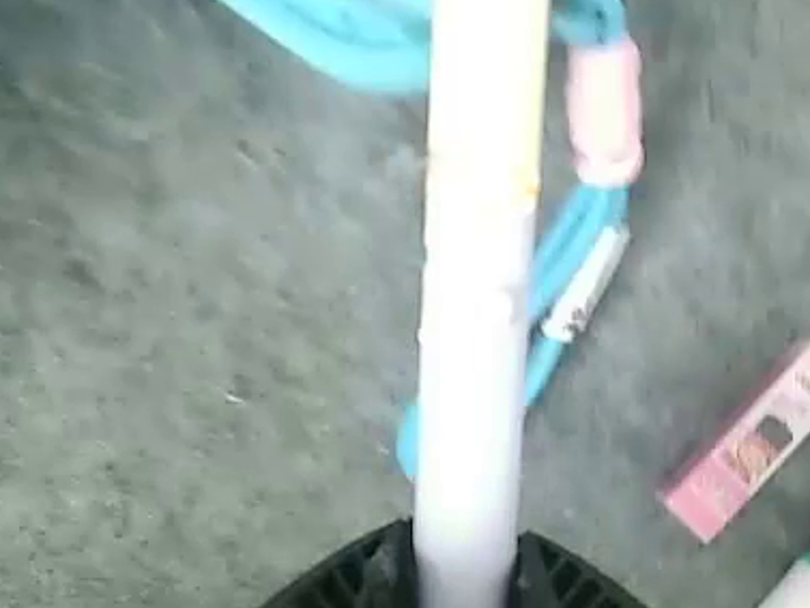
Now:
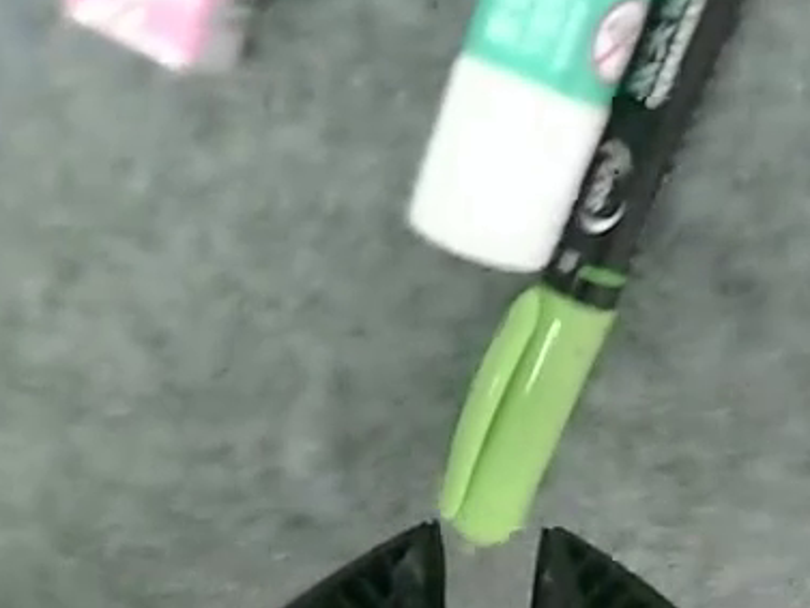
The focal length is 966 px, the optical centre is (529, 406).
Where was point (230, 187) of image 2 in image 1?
[663, 579]
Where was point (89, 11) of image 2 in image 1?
[678, 508]
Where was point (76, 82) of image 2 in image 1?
[618, 513]
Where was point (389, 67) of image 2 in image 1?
[755, 550]
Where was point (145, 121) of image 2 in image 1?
[639, 539]
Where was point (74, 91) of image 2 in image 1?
[615, 516]
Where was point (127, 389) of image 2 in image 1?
out of view
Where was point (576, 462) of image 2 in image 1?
out of view
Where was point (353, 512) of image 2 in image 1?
out of view
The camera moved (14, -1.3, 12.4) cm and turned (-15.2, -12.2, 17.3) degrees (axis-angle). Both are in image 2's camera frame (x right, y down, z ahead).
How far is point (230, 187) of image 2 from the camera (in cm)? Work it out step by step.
Same point in image 1: (663, 579)
Lens distortion: small
Without the rotation = (663, 579) rotated by (15.2, 12.2, -17.3) degrees = (888, 244)
Parallax in x = 888 − 230 = 658 px
Pixels from centre = 888 − 529 = 359 px
Depth = (focal length × move right − pixels from centre × move ahead) ÷ parallax = (966 × 14 − 359 × 12.4) ÷ 658 = (13524 − 4451.6) ÷ 658 = 9072.4 ÷ 658 = 13.8 cm
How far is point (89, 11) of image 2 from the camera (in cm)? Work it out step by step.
Same point in image 1: (678, 508)
Lens distortion: small
Without the rotation = (678, 508) rotated by (15.2, 12.2, -17.3) degrees = (887, 165)
Parallax in x = 887 − 89 = 798 px
Pixels from centre = 887 − 529 = 358 px
Depth = (focal length × move right − pixels from centre × move ahead) ÷ parallax = (966 × 14 − 358 × 12.4) ÷ 798 = (13524 − 4439.2) ÷ 798 = 9084.8 ÷ 798 = 11.4 cm
